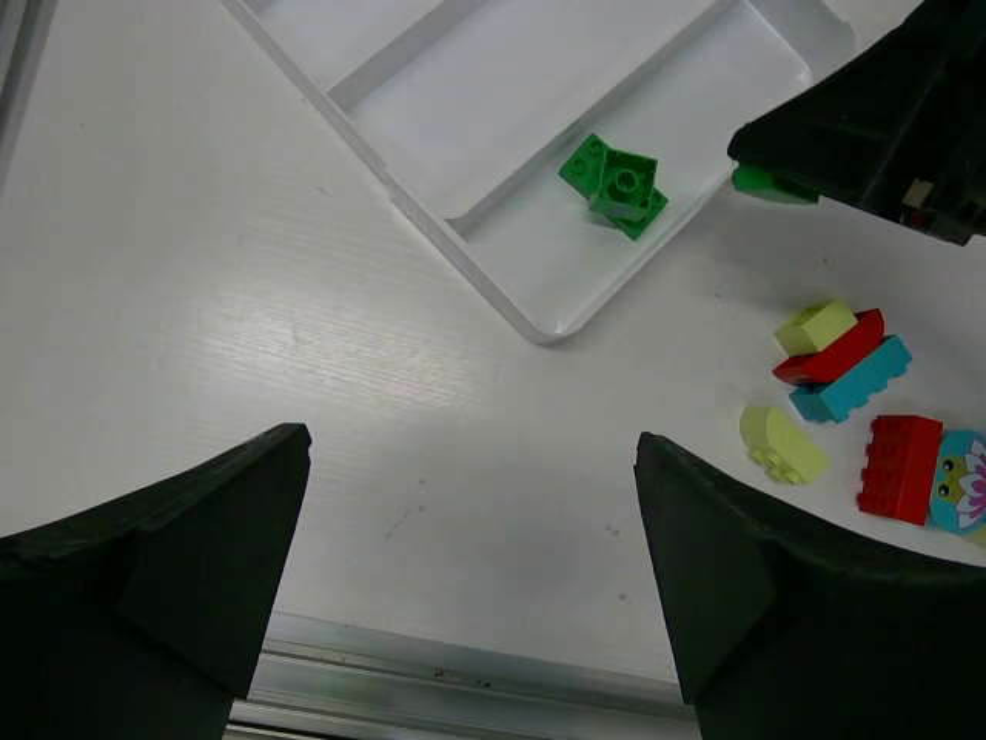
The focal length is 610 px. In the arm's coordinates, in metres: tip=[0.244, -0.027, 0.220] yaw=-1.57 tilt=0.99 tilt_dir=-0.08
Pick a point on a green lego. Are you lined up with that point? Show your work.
Green lego: pixel (613, 178)
Going straight down, the gripper lands at: (438, 441)
Gap right in the picture ≈ 0.094 m
Gap up in the picture ≈ 0.148 m
Picture right, in the arm's axes = (cos(yaw), sin(yaw)) = (cos(-1.57), sin(-1.57)) = (0.001, -1.000)
Picture up, in the arm's axes = (-sin(yaw), cos(yaw)) = (1.000, 0.001)
Move = gap right × picture right + gap up × picture up = 0.094 × (0.001, -1.000) + 0.148 × (1.000, 0.001) = (0.148, -0.094) m
New position = tip + move = (0.244, -0.027) + (0.148, -0.094) = (0.392, -0.121) m
Distance to move = √(0.148² + (-0.094)²) = 0.175 m
Lined up (within 0.02 m)? 0.175 ≥ 0.02, so no
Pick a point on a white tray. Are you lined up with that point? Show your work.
White tray: pixel (464, 99)
Going straight down, the gripper lands at: (438, 441)
Gap right in the picture ≈ 0.011 m
Gap up in the picture ≈ 0.208 m
Picture right, in the arm's axes = (cos(yaw), sin(yaw)) = (cos(-1.57), sin(-1.57)) = (0.001, -1.000)
Picture up, in the arm's axes = (-sin(yaw), cos(yaw)) = (1.000, 0.001)
Move = gap right × picture right + gap up × picture up = 0.011 × (0.001, -1.000) + 0.208 × (1.000, 0.001) = (0.208, -0.011) m
New position = tip + move = (0.244, -0.027) + (0.208, -0.011) = (0.452, -0.038) m
Distance to move = √(0.208² + (-0.011)²) = 0.208 m
Lined up (within 0.02 m)? 0.208 ≥ 0.02, so no
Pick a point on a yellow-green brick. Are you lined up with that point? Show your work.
Yellow-green brick: pixel (778, 446)
Going straight down, the gripper lands at: (438, 441)
Gap right in the picture ≈ 0.194 m
Gap up in the picture ≈ -0.001 m
Picture right, in the arm's axes = (cos(yaw), sin(yaw)) = (cos(-1.57), sin(-1.57)) = (0.001, -1.000)
Picture up, in the arm's axes = (-sin(yaw), cos(yaw)) = (1.000, 0.001)
Move = gap right × picture right + gap up × picture up = 0.194 × (0.001, -1.000) + (-0.001) × (1.000, 0.001) = (-0.001, -0.194) m
New position = tip + move = (0.244, -0.027) + (-0.001, -0.194) = (0.243, -0.221) m
Distance to move = √((-0.001)² + (-0.194)²) = 0.194 m
Lined up (within 0.02 m)? 0.194 ≥ 0.02, so no
